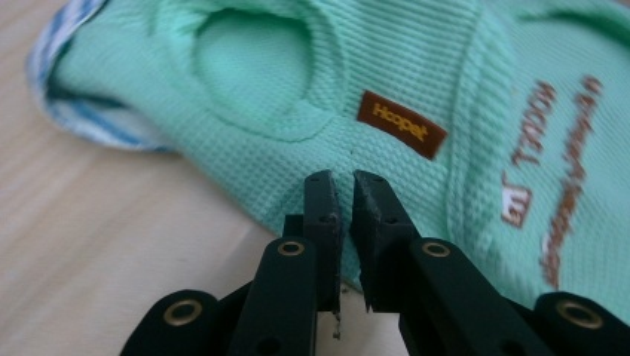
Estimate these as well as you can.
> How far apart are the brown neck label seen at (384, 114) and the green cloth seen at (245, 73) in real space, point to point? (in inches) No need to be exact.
2 in
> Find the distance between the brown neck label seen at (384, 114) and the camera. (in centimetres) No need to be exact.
10 cm
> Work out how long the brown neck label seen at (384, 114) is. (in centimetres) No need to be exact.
3 cm
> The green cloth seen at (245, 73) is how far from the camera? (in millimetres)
113 mm
